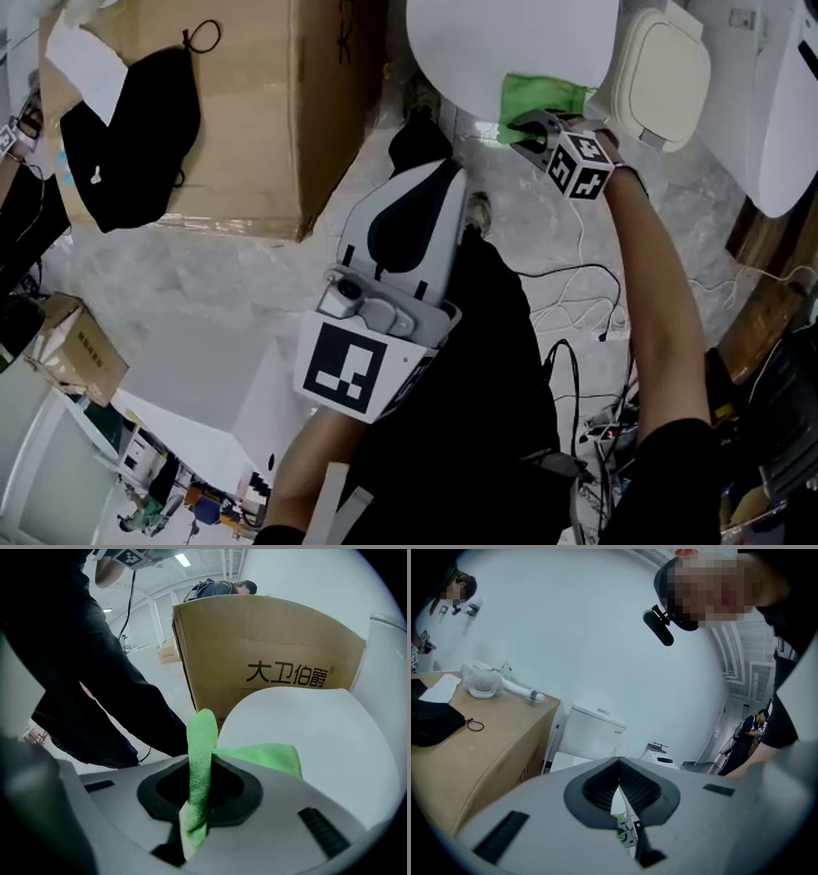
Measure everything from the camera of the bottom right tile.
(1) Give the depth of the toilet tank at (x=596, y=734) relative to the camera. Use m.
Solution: 0.553 m.
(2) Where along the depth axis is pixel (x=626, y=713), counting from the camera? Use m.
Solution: 0.831 m.
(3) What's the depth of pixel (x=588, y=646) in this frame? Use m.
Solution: 0.599 m.
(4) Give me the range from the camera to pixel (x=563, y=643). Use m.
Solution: 0.536 m.
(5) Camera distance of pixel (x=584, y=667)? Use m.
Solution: 0.631 m.
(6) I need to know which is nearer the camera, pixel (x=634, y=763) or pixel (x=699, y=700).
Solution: Pixel (x=634, y=763).
